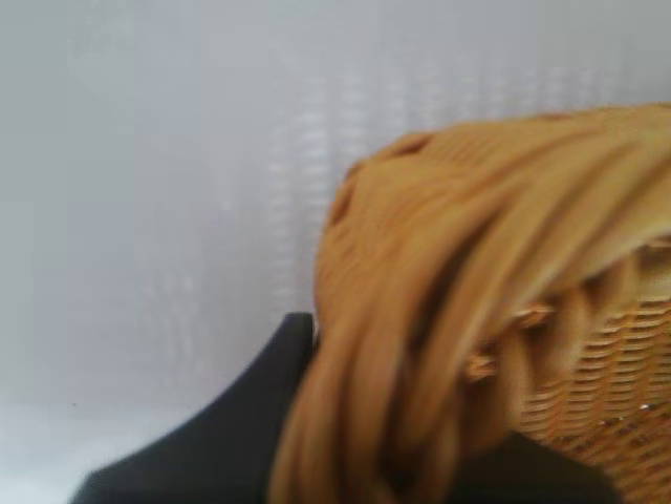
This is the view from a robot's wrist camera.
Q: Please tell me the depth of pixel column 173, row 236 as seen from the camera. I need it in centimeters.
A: Approximately 15.4 cm.
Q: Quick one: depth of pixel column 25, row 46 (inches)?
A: Somewhere near 4.9 in.
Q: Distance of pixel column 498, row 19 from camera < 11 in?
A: yep
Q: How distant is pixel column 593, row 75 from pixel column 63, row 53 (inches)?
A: Around 5.9 in.
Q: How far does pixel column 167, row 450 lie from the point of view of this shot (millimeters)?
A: 65 mm.
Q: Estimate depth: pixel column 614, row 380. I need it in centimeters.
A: About 18.7 cm.
